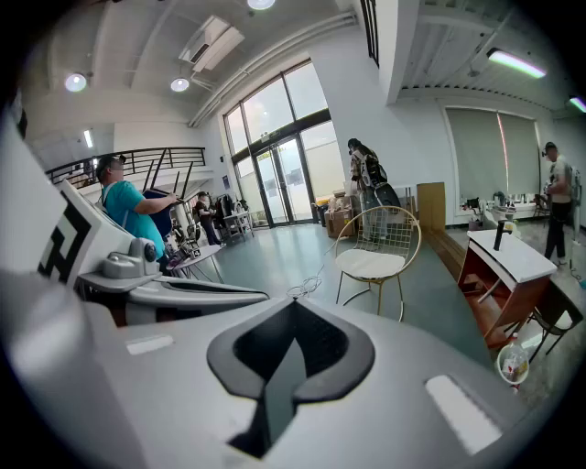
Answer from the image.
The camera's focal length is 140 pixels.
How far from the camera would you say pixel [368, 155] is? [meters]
1.616 meters
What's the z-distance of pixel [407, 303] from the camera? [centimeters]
80.2 centimeters
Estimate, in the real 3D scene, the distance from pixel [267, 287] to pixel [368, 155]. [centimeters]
212.6 centimeters
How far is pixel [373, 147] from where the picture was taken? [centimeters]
226.0 centimeters
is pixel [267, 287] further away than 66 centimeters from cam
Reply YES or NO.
YES
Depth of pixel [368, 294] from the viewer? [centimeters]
103.8 centimeters
